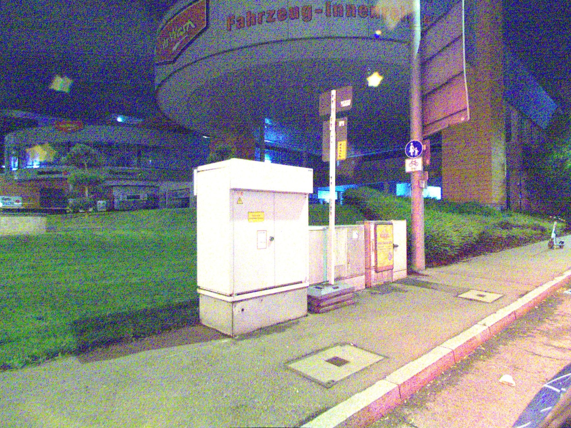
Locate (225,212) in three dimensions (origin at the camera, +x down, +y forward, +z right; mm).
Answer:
(-18, 3922, -668)

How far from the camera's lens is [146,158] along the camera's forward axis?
59103mm

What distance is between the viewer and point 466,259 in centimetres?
1043

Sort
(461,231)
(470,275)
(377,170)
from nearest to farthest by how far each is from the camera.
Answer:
(470,275) → (461,231) → (377,170)

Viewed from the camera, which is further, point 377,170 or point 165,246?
point 377,170

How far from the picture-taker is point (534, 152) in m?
31.4

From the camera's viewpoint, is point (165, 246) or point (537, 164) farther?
point (537, 164)

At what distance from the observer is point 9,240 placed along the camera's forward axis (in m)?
5.78

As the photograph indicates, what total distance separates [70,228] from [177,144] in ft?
149

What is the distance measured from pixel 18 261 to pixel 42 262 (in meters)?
0.30

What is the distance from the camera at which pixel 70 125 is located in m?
46.0

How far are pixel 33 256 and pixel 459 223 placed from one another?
10.6 metres

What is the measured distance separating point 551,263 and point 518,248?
4.12 metres

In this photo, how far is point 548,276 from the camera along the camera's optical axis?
771 cm

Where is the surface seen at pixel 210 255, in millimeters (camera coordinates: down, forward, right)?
(466, 4139, -889)

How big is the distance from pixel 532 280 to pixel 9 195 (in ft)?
213

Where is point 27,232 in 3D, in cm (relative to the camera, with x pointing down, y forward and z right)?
(36, 698, -523)

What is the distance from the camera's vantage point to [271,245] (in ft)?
14.1

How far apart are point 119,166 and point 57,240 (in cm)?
4546

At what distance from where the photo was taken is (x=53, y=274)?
16.3 ft

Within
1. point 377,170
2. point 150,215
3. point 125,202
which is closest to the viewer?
point 150,215

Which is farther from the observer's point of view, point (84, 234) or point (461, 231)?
point (461, 231)

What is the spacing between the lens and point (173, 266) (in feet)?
20.5
